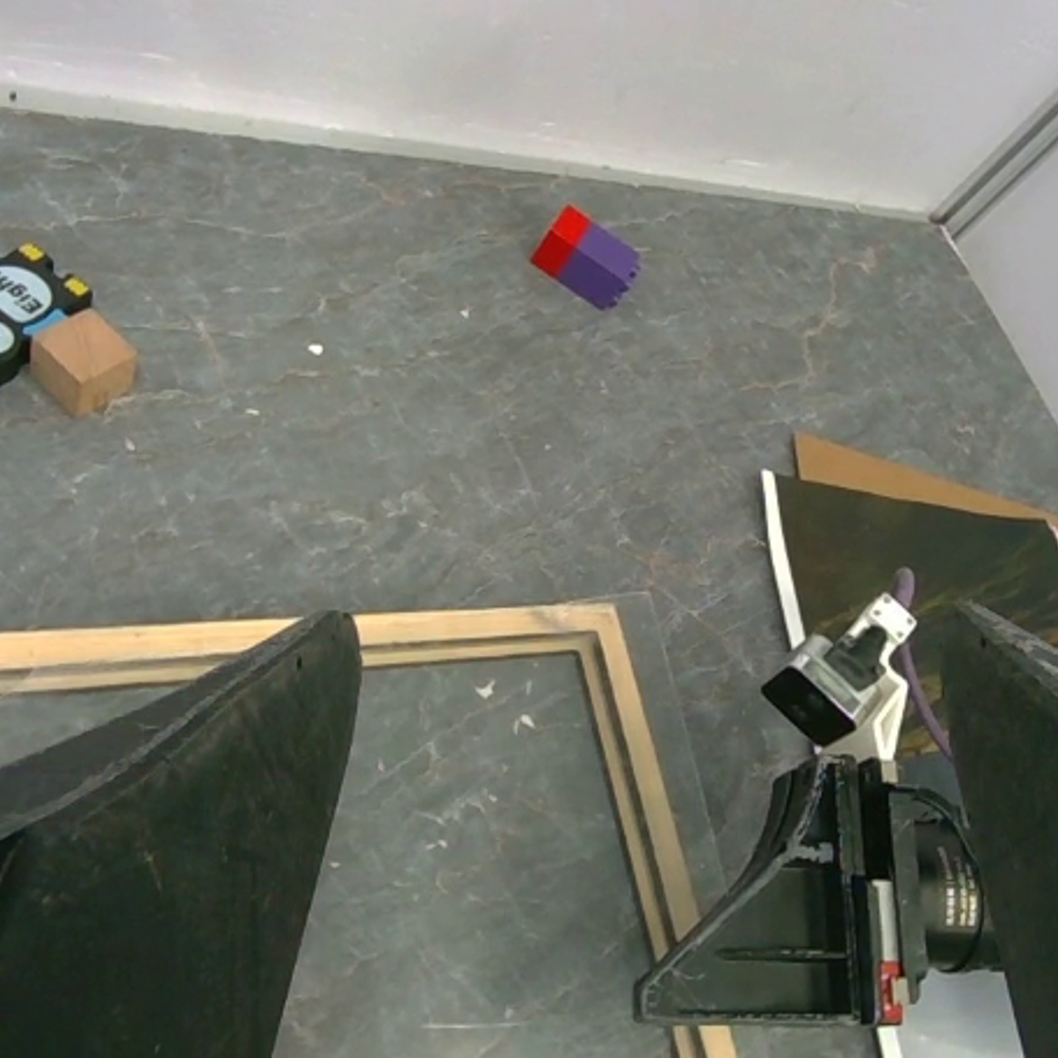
If the arm reached for the image centre instead of the small wooden cube located at (84,365), which way would it need to shift to reach the small wooden cube located at (84,365), left or right?

left

Counting pixel columns from the left edge, does the brown backing board located at (857,460) come after the middle column?

yes

